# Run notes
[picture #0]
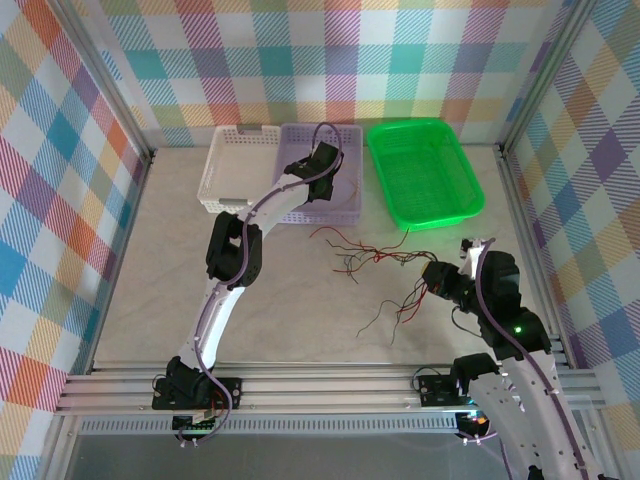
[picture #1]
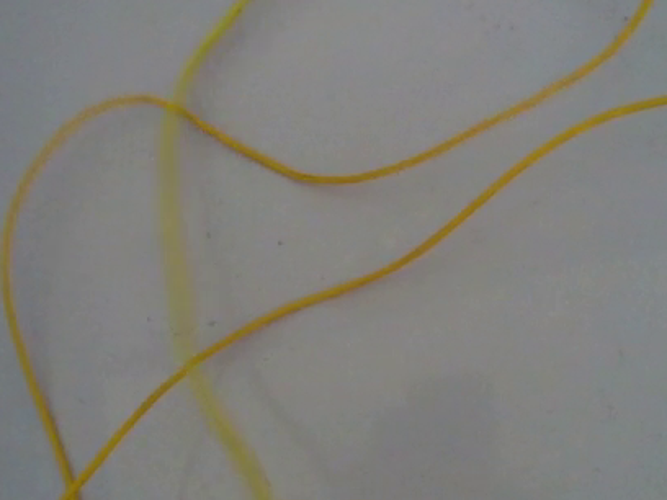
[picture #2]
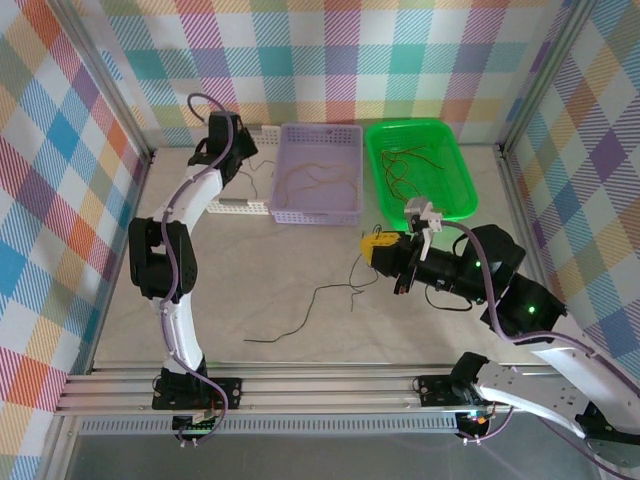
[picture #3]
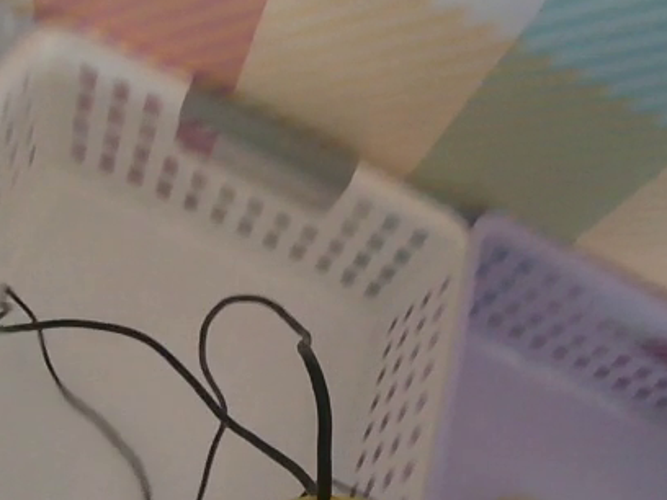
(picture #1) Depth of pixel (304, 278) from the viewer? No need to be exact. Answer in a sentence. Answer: Pixel (304, 278) is at a depth of 16 cm.
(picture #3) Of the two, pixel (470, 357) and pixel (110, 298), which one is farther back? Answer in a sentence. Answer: Given pixel (470, 357) and pixel (110, 298), the farther one from the lens is pixel (470, 357).
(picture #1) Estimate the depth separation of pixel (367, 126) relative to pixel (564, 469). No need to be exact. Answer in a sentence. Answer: The depth of pixel (367, 126) exceeds that of pixel (564, 469) by 3 cm.
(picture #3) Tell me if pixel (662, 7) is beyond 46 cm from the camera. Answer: No.
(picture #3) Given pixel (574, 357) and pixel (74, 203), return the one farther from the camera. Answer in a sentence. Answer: Of pixel (574, 357) and pixel (74, 203), the one sitting further away is pixel (574, 357).
